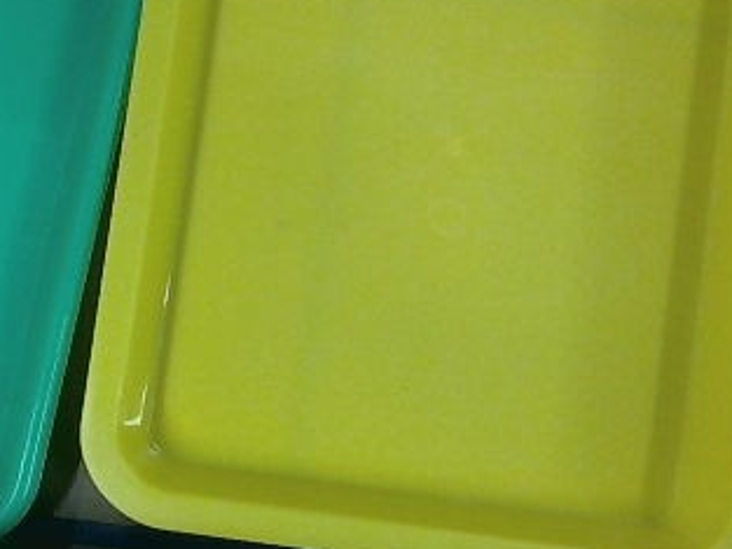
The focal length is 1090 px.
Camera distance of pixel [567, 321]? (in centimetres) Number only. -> 45
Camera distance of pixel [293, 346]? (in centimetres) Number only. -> 44
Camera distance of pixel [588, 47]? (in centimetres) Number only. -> 47
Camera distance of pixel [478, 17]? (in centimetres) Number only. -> 46
